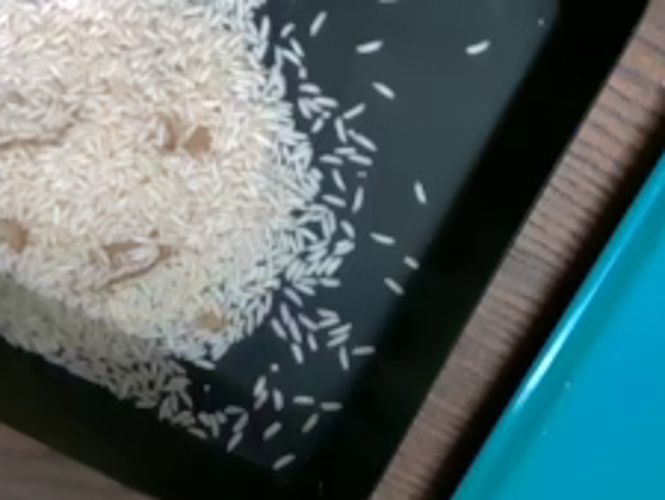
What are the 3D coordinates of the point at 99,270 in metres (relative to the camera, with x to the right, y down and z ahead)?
(-0.066, 0.006, 0.268)

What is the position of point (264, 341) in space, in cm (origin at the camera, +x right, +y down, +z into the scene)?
(-2.0, 2.7, 27.6)

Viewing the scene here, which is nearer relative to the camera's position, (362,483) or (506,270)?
(362,483)

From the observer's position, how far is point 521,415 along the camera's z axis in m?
0.275

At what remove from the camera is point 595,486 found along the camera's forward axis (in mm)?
287

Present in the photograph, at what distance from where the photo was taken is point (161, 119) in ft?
0.875

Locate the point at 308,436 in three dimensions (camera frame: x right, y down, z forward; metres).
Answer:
(-0.007, 0.055, 0.280)

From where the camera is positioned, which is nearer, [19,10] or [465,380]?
[19,10]

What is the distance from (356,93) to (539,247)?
0.069m

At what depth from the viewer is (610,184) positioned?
0.930 feet

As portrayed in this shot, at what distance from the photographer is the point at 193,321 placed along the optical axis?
273 millimetres

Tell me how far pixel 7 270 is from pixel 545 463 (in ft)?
0.546

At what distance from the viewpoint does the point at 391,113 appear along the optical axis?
0.900 ft

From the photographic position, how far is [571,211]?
28.3cm

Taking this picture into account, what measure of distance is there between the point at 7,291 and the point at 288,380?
0.084 metres

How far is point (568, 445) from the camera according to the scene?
28.6cm

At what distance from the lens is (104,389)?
0.273m

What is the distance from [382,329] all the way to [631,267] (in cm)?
7.4

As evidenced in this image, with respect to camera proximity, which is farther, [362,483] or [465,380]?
[465,380]

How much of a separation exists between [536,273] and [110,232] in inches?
4.84

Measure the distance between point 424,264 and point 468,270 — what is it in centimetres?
2.0
